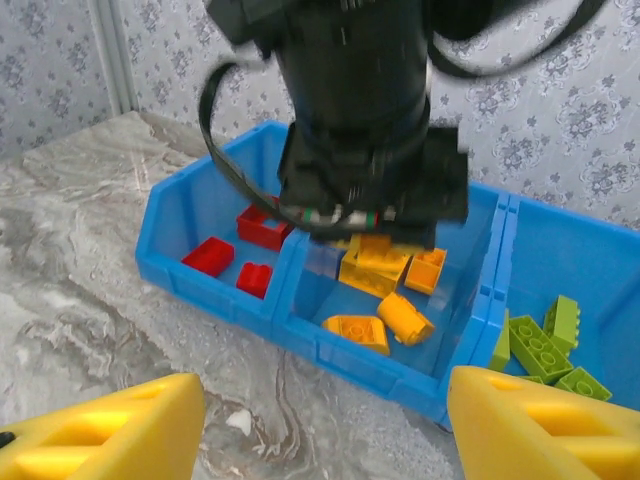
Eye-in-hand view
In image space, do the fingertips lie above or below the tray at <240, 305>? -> below
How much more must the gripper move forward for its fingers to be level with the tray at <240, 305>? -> 20.8 centimeters
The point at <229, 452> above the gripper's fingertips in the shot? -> no
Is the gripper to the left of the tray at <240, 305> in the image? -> no
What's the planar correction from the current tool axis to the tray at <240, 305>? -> 6.9 centimeters to the left, then 12.0 centimeters down
